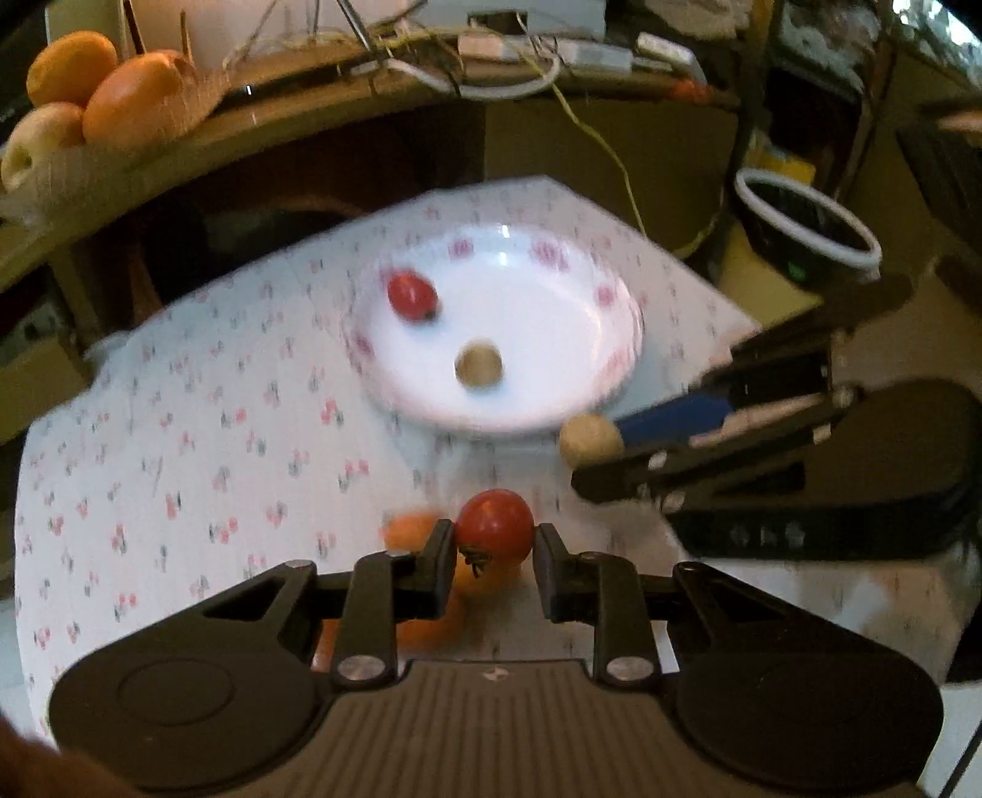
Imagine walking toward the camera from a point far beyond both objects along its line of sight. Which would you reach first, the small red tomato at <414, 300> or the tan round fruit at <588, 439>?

the small red tomato

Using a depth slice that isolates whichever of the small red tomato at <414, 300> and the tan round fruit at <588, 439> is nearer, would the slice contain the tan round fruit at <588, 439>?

yes

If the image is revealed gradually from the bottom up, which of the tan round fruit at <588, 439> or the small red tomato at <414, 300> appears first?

the tan round fruit

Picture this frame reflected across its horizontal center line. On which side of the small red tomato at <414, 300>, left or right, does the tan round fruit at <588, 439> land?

right

